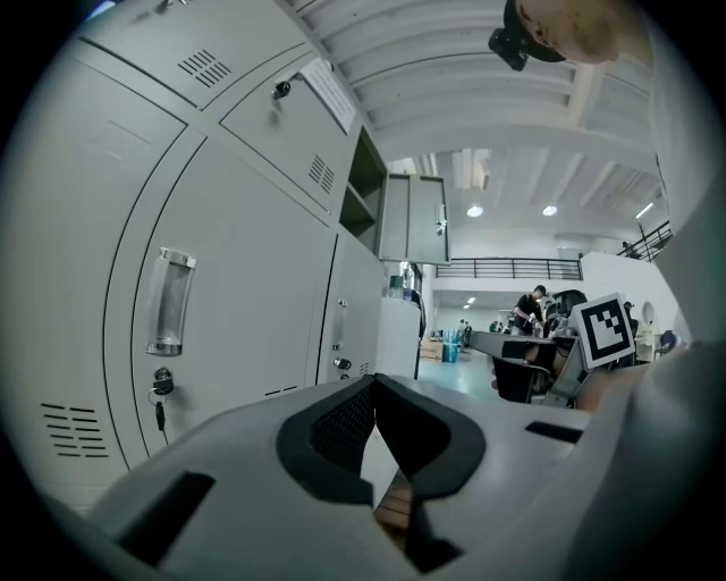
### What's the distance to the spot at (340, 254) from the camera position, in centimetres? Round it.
~39 centimetres

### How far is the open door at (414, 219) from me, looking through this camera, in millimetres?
~630 millimetres

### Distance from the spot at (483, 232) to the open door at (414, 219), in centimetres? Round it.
~656 centimetres

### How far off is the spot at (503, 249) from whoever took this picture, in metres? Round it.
~5.06 metres

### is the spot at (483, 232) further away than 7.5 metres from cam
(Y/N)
N

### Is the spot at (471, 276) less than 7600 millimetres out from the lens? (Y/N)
Y

